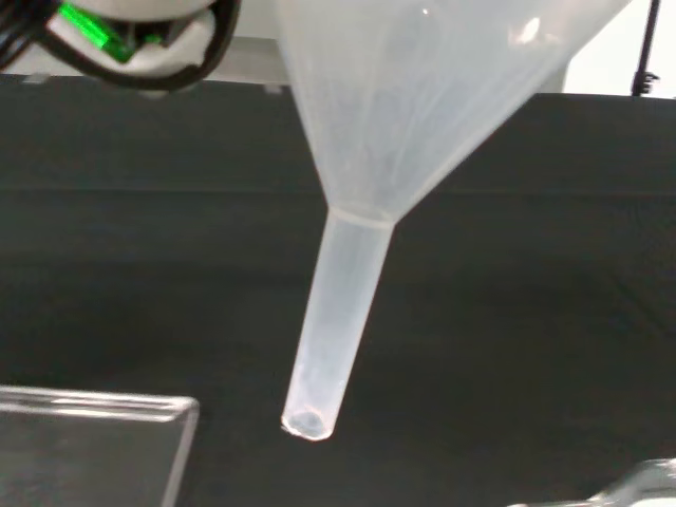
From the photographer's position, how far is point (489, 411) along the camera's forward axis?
296 millimetres

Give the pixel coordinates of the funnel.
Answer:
(360, 223)

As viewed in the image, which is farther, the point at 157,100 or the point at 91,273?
the point at 157,100

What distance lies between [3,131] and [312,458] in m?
0.45

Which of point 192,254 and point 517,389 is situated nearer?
point 517,389

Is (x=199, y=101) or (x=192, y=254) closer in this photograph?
(x=192, y=254)

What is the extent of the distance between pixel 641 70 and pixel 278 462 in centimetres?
105.2

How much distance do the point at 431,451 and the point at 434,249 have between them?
0.18m

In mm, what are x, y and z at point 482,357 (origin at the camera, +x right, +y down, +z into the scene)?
(72, 53, 330)

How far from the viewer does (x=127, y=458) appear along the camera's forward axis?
0.26 m

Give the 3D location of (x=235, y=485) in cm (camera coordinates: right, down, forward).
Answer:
(-4.1, 8.9, 24.9)

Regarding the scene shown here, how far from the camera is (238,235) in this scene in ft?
1.41

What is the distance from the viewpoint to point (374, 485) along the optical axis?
25.3cm

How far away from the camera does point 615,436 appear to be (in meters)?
0.29

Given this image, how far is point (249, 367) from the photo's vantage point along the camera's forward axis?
31.1 cm

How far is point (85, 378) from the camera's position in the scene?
0.971ft

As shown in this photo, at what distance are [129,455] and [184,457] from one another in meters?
0.02

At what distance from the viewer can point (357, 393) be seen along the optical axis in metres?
0.30
